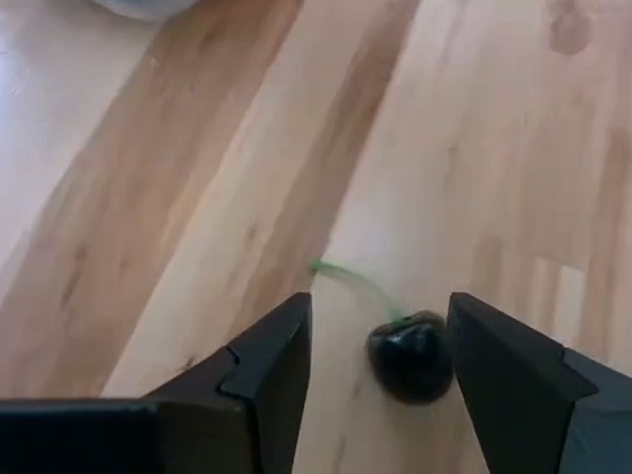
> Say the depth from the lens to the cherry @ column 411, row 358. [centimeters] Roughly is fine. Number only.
12
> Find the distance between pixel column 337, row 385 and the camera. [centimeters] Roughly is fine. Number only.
13
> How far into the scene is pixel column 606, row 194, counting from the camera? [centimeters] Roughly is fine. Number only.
15
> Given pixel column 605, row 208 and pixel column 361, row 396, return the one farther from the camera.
pixel column 605, row 208
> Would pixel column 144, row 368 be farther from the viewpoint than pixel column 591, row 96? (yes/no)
no
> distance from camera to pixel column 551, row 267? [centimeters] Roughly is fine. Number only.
14
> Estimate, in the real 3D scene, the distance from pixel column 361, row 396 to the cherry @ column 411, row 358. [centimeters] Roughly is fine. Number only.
2
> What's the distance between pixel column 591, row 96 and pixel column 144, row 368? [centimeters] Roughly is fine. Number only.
19
